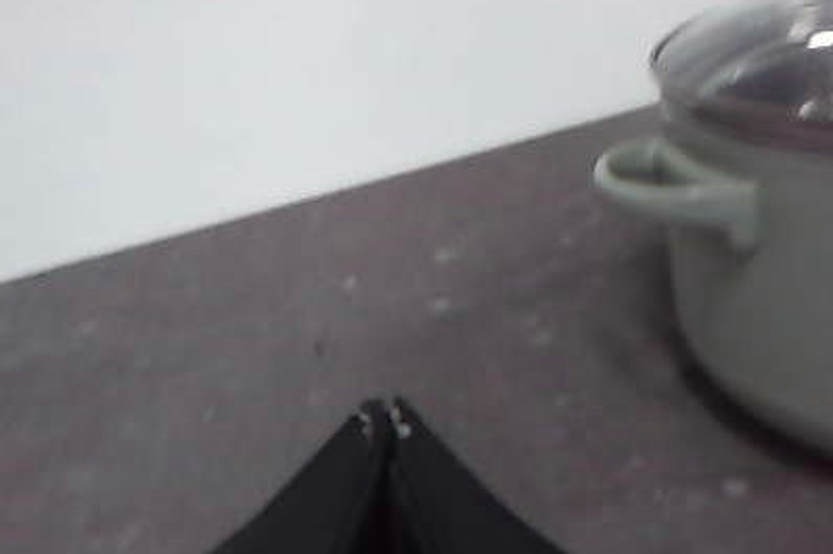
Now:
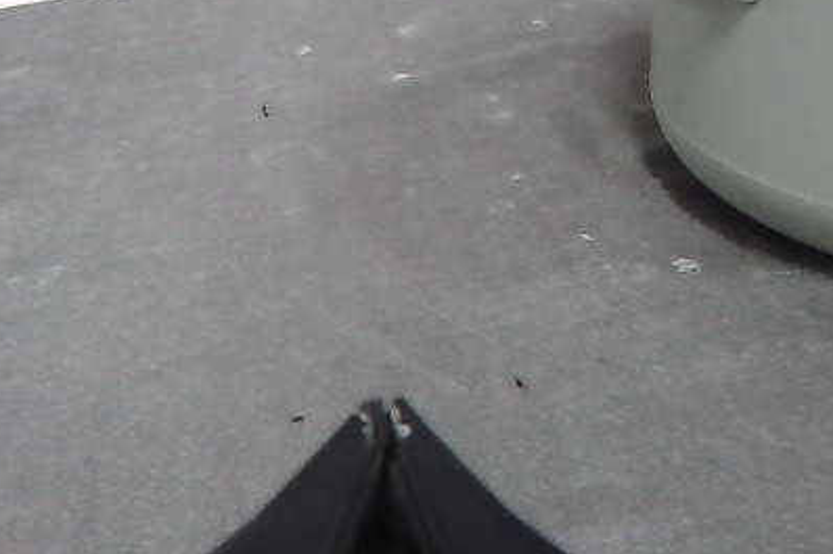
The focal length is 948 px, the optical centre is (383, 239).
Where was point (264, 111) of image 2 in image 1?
[318, 349]
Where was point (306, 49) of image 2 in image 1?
[353, 282]
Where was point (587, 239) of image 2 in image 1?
[636, 465]
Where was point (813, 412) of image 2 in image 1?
out of view
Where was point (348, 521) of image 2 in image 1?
on the gripper
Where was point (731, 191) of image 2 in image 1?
[766, 413]
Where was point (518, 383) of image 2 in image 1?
out of view
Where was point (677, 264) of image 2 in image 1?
[726, 487]
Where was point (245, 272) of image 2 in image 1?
hidden
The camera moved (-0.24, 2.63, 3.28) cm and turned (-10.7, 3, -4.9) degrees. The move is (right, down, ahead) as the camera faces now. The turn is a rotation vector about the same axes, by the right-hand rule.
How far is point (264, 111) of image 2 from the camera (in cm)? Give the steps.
In image 1: (318, 349)
Lens distortion: small
Without the rotation = (318, 349) rotated by (10.7, -3, 4.9) degrees = (267, 164)
Shift in y = 164 − 111 = 53 px
Pixels from centre = 164 − 239 = -75 px
Depth = (focal length × move down − pixels from centre × move ahead) ÷ shift = (948 × 2.63 − (-75) × 3.28) ÷ 53 = (2493.24 − (-246)) ÷ 53 = 2739.24 ÷ 53 = 51.7 cm
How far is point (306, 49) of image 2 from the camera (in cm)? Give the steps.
In image 1: (353, 282)
Lens distortion: small
Without the rotation = (353, 282) rotated by (10.7, -3, 4.9) degrees = (307, 99)
Shift in y = 99 − 49 = 50 px
Pixels from centre = 99 − 239 = -140 px
Depth = (focal length × move down − pixels from centre × move ahead) ÷ shift = (948 × 2.63 − (-140) × 3.28) ÷ 50 = (2493.24 − (-459.2)) ÷ 50 = 2952.44 ÷ 50 = 59.0 cm
